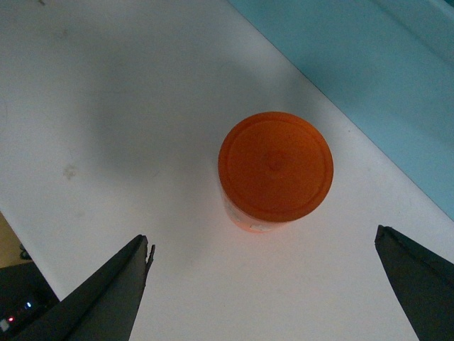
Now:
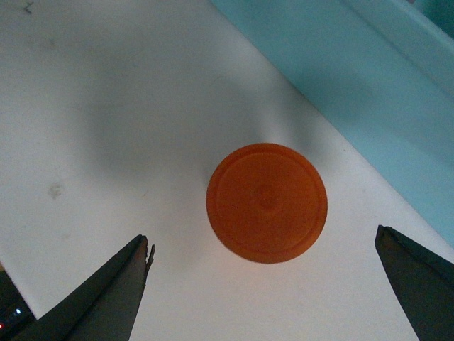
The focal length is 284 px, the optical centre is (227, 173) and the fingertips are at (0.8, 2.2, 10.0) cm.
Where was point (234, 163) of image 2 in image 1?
[244, 130]
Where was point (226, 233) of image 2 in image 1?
[238, 195]
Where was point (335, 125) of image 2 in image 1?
[339, 107]
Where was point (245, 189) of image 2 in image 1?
[256, 153]
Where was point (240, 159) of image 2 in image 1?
[251, 126]
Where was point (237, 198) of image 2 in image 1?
[247, 162]
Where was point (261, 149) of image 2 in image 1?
[270, 117]
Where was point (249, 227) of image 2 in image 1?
[259, 188]
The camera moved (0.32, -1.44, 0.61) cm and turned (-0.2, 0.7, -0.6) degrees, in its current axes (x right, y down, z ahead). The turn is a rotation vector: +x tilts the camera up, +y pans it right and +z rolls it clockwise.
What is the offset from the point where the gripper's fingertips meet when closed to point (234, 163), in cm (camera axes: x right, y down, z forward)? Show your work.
In image 1: (244, 130)
Lens distortion: small
With the camera's turn undone = (244, 130) rotated by (0.2, -0.7, 0.6) degrees = (241, 129)
Shift in y = 129 - 163 = -34 px
Pixels from centre = 129 - 173 = -44 px
Depth = (focal length · move down - pixels from centre · move ahead) / shift = (284 · (-1.44) - (-44) · 0.61) / (-34) = (-408.96 - (-26.84)) / (-34) = -382.12 / (-34) = 11.2 cm
Right of the camera = (x - centre x) · depth / focal length = (234 - 227) · 11.2 / 284 = 0.3 cm
Down from the camera = (y - centre y) · depth / focal length = (163 - 173) · 11.2 / 284 = -0.4 cm
From the fingertips = (right, down, depth) - fingertips = (0.3, -0.4, 11.2) - (0.8, 2.2, 10.0) = (-0.5, -2.6, 1.2) cm
Would the fingertips close on that exact spot? no
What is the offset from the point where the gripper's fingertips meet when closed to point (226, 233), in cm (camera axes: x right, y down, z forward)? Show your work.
In image 1: (238, 195)
Lens distortion: small
With the camera's turn undone = (238, 195) rotated by (0.2, -0.7, 0.6) degrees = (234, 194)
Shift in y = 194 - 233 = -39 px
Pixels from centre = 194 - 173 = 21 px
Depth = (focal length · move down - pixels from centre · move ahead) / shift = (284 · (-1.44) - 21 · 0.61) / (-39) = (-408.96 - 12.81) / (-39) = -421.77 / (-39) = 10.8 cm
Right of the camera = (x - centre x) · depth / focal length = (226 - 227) · 10.8 / 284 = 0.0 cm
Down from the camera = (y - centre y) · depth / focal length = (233 - 173) · 10.8 / 284 = 2.3 cm
From the fingertips = (right, down, depth) - fingertips = (0.0, 2.3, 10.8) - (0.8, 2.2, 10.0) = (-0.8, 0.1, 0.8) cm
Would the fingertips close on that exact spot? maybe
